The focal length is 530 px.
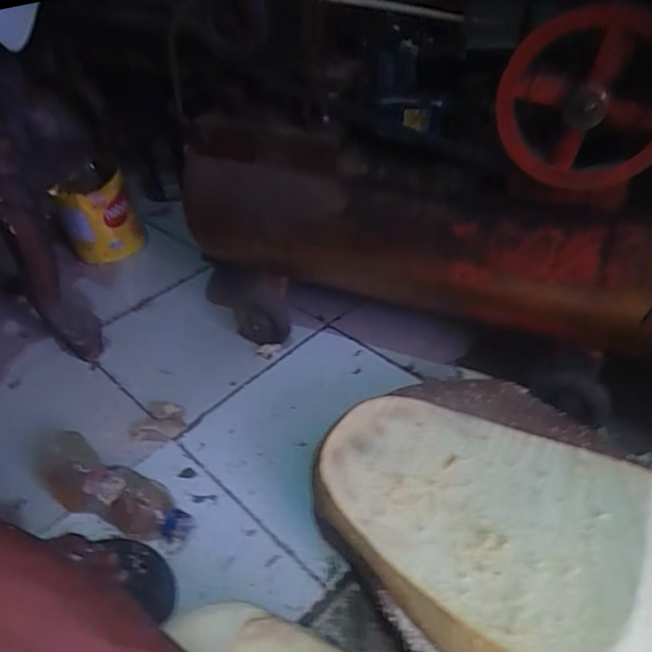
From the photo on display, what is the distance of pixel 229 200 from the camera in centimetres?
71.3

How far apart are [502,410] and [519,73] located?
34.7 centimetres

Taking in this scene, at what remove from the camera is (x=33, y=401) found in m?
0.766

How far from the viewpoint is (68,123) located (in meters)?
1.452

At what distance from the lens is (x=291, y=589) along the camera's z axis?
1.777ft

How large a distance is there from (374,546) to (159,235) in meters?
0.814

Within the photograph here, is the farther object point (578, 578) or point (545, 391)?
point (545, 391)

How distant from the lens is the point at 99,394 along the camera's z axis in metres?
0.764

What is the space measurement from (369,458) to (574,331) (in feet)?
0.931

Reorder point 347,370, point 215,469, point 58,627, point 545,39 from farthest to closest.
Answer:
point 347,370, point 215,469, point 545,39, point 58,627

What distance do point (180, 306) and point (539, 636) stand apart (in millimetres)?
709

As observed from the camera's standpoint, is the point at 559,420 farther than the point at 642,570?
Yes

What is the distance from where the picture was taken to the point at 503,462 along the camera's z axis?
1.769 feet

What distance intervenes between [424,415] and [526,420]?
4.53 inches

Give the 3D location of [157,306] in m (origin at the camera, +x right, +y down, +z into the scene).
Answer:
(-0.293, -0.034, 0.919)

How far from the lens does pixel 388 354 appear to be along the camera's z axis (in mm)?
788

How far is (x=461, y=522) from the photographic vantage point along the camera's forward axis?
0.493 m

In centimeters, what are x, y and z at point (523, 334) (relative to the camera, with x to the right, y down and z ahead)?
(24.7, 1.1, 66.0)

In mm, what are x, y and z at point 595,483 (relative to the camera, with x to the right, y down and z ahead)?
(257, 151, 505)

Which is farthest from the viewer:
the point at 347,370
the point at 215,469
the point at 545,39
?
the point at 347,370

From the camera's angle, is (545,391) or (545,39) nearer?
(545,39)

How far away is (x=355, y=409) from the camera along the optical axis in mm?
593

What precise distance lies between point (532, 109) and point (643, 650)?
0.448 m
